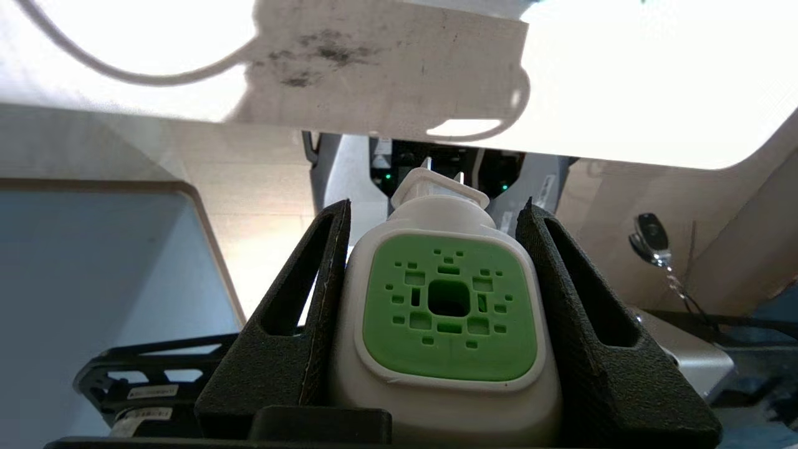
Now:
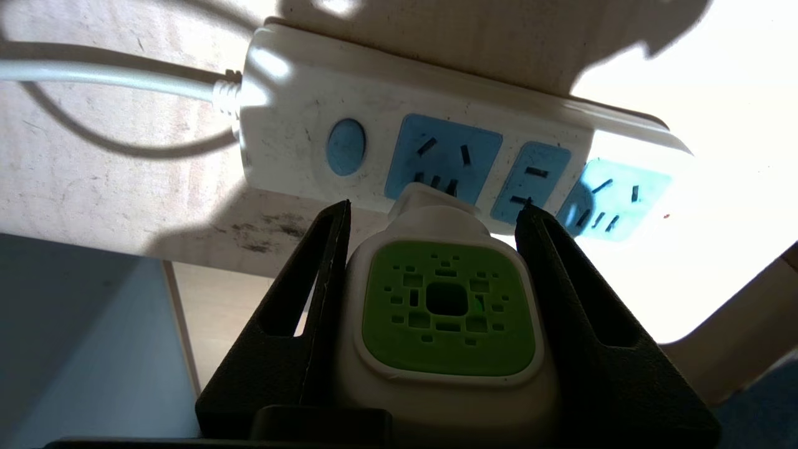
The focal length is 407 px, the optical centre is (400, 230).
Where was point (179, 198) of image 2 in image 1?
[213, 27]
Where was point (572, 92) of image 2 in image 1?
out of view
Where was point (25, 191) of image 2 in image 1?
[63, 37]
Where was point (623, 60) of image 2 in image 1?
out of view
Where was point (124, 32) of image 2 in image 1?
out of view
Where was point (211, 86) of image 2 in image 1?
out of view
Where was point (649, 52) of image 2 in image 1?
out of view
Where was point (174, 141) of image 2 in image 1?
out of view
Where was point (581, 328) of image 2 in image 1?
on the gripper
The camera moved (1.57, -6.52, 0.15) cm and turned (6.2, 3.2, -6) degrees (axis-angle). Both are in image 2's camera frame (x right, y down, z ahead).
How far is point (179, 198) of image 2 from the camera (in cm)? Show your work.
In image 1: (213, 27)
Lens distortion: small
With the camera's turn undone = (213, 27) rotated by (-6.2, -3.2, 6) degrees = (215, 56)
Shift in y = 56 - 198 = -142 px
Pixels from centre = 56 - 230 = -174 px
Depth = (focal length * move down - pixels from centre * move ahead) / shift = (407 * (-6.52) - (-174) * 0.15) / (-142) = (-2653.64 - (-26.1)) / (-142) = -2627.54 / (-142) = 18.5 cm
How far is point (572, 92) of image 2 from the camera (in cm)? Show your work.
In image 1: out of view, so can't triangulate
Estimated depth ~ 15.6 cm
